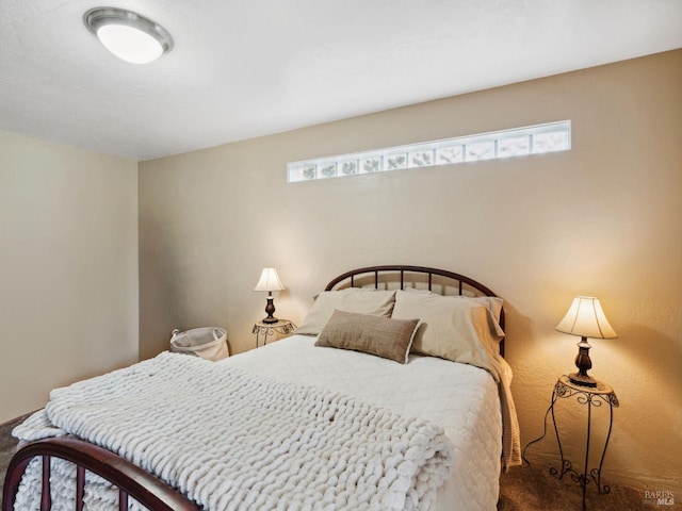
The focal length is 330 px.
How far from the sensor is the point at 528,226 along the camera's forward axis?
2127 mm

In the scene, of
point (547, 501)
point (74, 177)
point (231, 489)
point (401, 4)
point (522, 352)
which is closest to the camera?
point (231, 489)

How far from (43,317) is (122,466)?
3131mm

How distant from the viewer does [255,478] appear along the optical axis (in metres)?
0.82

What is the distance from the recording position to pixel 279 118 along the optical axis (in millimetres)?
2729

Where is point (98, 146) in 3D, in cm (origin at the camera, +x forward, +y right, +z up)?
(335, -247, 111)

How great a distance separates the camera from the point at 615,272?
75.4 inches

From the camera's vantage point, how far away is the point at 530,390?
6.92ft

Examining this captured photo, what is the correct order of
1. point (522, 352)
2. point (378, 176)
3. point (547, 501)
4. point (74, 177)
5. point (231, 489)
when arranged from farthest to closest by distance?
point (74, 177), point (378, 176), point (522, 352), point (547, 501), point (231, 489)

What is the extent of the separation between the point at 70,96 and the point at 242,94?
3.90 feet

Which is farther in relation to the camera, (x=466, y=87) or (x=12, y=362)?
(x=12, y=362)

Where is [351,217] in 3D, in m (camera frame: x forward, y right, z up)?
(2.73, 0.08, 0.31)

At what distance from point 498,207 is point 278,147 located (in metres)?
1.98

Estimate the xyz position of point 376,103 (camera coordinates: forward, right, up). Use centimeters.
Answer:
(246, 27, 113)

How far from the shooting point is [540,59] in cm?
188

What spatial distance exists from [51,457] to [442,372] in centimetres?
160

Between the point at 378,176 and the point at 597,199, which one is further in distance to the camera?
the point at 378,176

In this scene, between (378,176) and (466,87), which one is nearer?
(466,87)

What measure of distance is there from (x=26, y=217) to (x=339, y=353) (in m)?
3.18

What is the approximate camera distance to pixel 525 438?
83.8 inches

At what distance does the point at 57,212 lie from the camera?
321 centimetres

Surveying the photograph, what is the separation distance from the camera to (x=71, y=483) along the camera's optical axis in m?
1.06

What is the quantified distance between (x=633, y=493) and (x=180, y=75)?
141 inches
